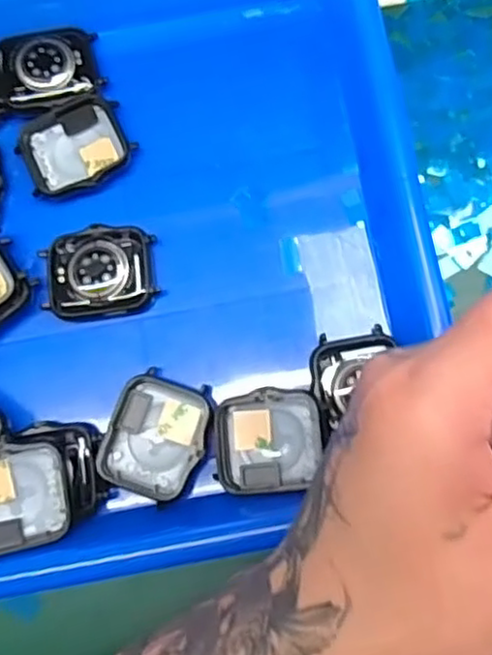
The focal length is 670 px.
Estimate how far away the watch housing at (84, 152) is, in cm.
29.5
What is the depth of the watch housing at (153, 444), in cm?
26.8
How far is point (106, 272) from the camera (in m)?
0.275
